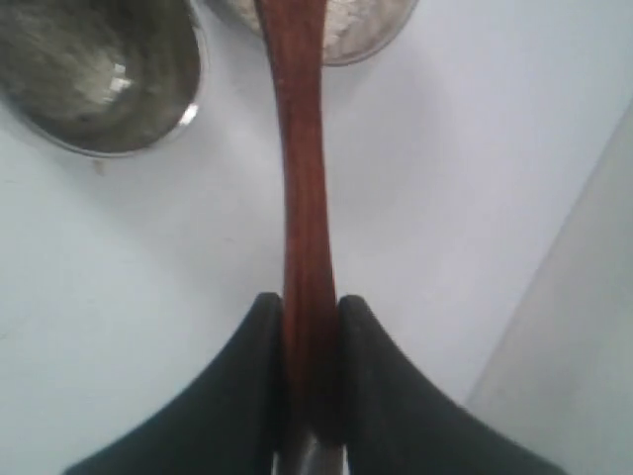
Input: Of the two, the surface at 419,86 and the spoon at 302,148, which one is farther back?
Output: the surface at 419,86
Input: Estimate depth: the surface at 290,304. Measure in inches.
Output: about 4.2 in
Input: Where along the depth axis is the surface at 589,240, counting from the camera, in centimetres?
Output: about 57.5 cm
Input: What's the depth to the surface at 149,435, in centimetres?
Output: about 6.4 cm
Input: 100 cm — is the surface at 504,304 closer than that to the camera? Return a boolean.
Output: true
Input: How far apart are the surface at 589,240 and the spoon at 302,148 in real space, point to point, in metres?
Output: about 0.569 m
